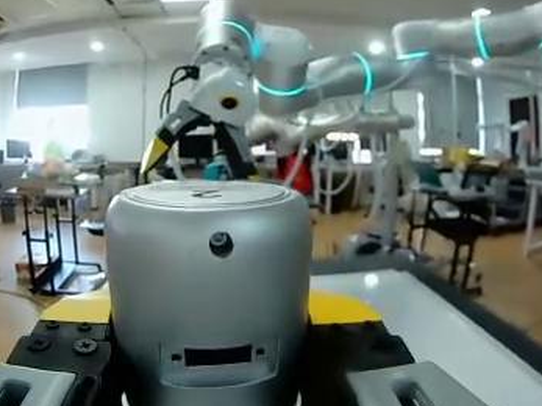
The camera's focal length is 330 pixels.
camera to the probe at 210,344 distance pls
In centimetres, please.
7.1 cm

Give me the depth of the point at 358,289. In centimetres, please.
58.9 cm

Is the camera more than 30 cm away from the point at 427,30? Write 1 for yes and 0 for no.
1

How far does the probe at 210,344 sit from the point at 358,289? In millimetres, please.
564 mm

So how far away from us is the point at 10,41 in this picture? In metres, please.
2.934 m

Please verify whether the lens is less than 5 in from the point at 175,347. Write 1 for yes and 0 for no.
1

